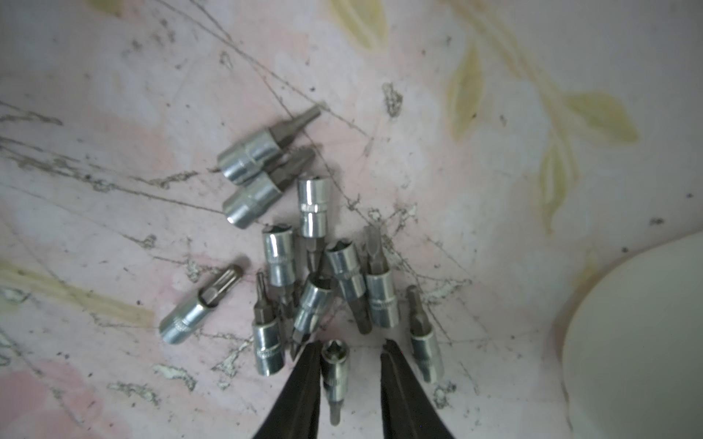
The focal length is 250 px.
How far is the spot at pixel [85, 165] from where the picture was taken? Roughly 8 cm.
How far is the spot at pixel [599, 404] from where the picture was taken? Roughly 8 cm.
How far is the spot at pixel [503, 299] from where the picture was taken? Roughly 9 cm.
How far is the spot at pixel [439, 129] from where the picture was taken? Roughly 8 cm.
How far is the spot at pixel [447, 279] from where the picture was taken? Roughly 9 cm.
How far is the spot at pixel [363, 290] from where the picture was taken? Roughly 8 cm.
